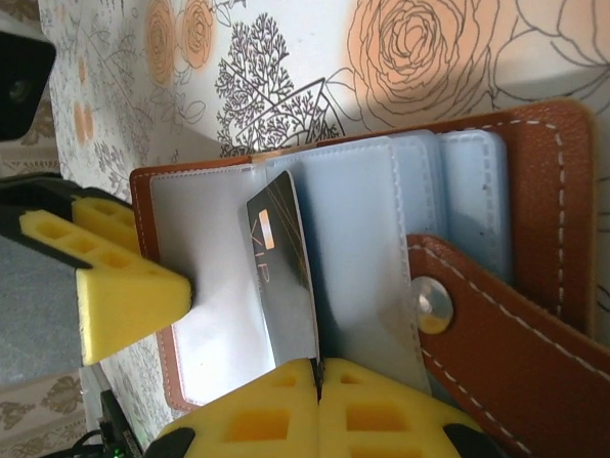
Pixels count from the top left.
Determine whether the surface at [224, 392] or the dark card near [285, 279] is closer to the camera.
(A) the surface at [224, 392]
(B) the dark card near [285, 279]
B
Depth-wise, the surface at [123, 129] or the surface at [601, 267]: which comes first?
(A) the surface at [601, 267]
(B) the surface at [123, 129]
A
From the camera's point of view, which is nearer: the surface at [550, 246] or the surface at [299, 275]?
(A) the surface at [299, 275]
(B) the surface at [550, 246]
B
Estimate the real-world distance between the dark card near [285, 279] and the surface at [394, 262].
(A) 6.2 cm
(B) 4.0 cm
(C) 2.5 cm
B
How far is it from the surface at [224, 392] over to the surface at [601, 267]?
(A) 8.8 cm
(B) 13.3 cm
B
please estimate depth for the surface at [394, 262]
(A) 25.1 cm
(B) 13.8 cm
(C) 7.6 cm
C
